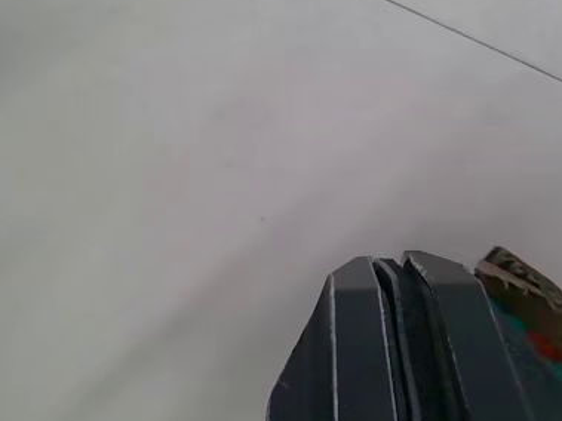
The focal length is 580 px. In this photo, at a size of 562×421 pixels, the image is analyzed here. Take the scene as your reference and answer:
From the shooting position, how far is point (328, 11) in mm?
205

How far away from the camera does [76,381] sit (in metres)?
0.122

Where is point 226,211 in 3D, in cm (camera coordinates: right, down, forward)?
(-1.3, 0.0, 14.6)

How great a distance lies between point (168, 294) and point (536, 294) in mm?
77

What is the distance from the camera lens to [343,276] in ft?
0.279

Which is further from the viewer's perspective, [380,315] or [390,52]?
[390,52]

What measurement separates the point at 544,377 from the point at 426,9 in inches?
6.55

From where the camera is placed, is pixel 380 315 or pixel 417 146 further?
pixel 417 146

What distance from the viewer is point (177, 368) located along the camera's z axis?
11.8 cm

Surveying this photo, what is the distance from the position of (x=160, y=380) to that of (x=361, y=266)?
0.166 ft

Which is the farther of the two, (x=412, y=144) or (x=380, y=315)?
(x=412, y=144)

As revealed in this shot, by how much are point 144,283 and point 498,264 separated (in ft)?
0.254

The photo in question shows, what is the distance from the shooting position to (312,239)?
13.6 cm

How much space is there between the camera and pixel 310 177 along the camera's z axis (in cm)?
14.9

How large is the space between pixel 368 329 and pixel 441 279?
19 millimetres

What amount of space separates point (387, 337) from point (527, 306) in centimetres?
4.4

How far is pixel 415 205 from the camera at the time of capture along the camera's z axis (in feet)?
0.453

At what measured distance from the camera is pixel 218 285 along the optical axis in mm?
131

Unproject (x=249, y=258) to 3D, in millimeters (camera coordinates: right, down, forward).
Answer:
(-7, 11, 135)

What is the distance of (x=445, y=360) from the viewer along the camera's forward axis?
63mm

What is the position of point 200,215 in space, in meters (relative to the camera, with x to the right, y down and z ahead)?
(-0.019, 0.001, 0.146)
